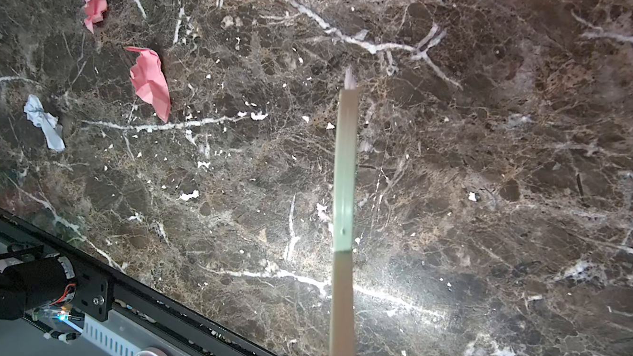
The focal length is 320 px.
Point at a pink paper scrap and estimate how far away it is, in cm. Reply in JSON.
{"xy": [148, 79], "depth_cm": 38.3}
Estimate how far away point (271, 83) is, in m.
0.341
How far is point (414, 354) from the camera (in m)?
0.317
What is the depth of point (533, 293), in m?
0.274
